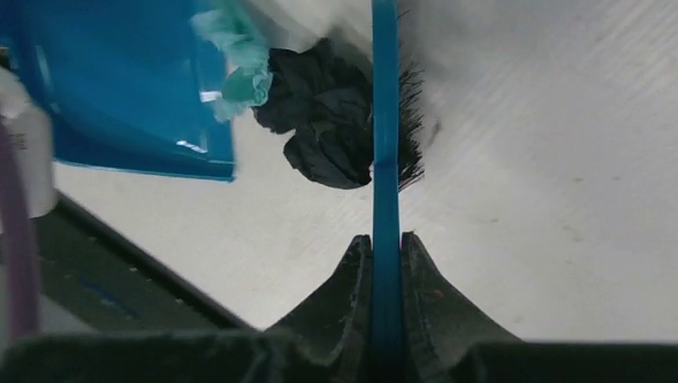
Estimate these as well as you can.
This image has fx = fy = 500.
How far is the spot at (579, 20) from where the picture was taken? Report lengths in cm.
Looks like 18.3 centimetres.
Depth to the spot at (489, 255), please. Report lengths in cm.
Close to 26.4 centimetres.
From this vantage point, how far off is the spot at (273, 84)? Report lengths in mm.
232 millimetres or so.
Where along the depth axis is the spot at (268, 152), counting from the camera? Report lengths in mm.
Looks like 285 millimetres.
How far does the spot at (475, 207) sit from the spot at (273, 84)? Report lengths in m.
Roughly 0.118 metres.
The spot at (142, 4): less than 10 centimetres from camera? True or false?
False.
